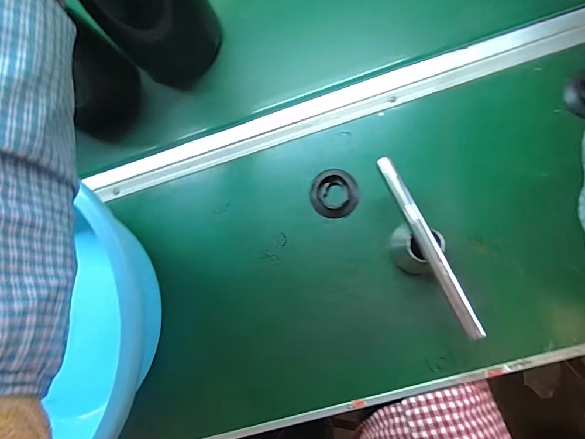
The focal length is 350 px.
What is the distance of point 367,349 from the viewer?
43.0 centimetres

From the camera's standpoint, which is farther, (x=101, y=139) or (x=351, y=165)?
(x=101, y=139)

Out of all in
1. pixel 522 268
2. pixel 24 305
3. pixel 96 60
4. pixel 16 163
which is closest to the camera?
pixel 24 305

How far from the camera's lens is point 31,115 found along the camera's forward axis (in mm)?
195

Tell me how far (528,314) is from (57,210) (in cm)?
45.4

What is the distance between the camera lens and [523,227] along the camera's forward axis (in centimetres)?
38.1

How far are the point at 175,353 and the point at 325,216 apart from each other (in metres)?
0.304

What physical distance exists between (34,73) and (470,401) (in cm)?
47.5

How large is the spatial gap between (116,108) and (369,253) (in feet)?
1.298

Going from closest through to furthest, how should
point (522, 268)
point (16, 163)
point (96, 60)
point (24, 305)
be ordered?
1. point (24, 305)
2. point (16, 163)
3. point (522, 268)
4. point (96, 60)

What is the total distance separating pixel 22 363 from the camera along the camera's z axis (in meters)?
0.168

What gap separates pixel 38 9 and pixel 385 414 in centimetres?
46.9

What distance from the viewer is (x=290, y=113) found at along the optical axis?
48.7cm

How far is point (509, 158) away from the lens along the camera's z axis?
393 mm

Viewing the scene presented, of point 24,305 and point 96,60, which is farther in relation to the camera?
point 96,60

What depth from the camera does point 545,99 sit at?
15.51 inches

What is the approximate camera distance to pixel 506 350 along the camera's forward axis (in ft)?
1.269

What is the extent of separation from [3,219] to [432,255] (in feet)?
1.105

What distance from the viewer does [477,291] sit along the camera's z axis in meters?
0.401

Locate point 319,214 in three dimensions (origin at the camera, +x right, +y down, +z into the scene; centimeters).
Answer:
(3.5, -0.6, 43.5)

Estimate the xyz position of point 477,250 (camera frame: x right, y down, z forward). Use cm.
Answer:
(21.8, 3.6, 40.1)

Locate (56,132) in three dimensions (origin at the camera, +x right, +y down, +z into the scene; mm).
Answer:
(-140, -52, 214)
